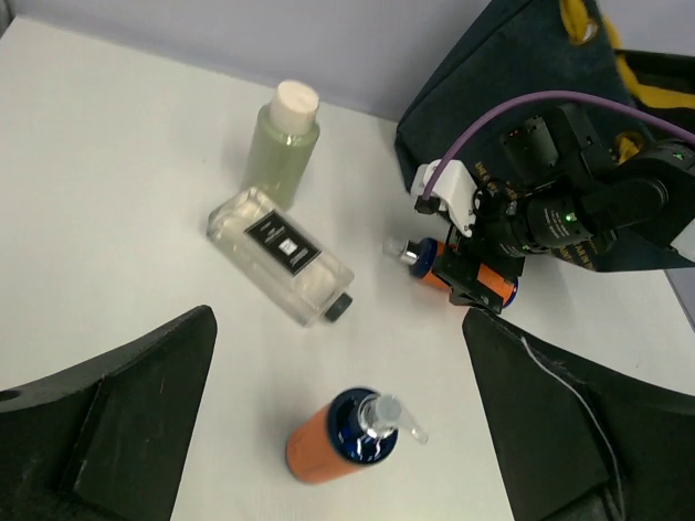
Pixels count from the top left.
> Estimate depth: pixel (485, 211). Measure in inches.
~17.7 in.
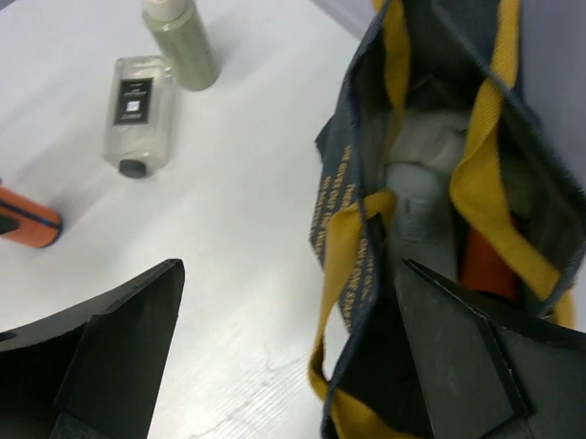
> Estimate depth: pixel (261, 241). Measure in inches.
~19.4 in.
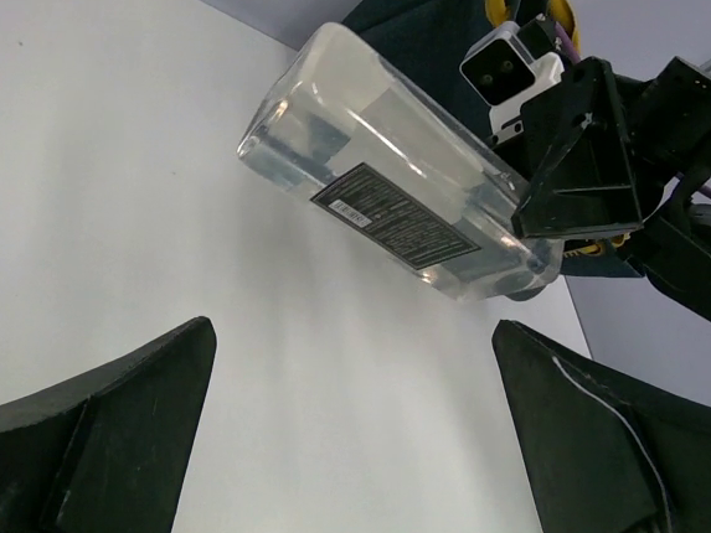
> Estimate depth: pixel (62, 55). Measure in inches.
~17.3 in.
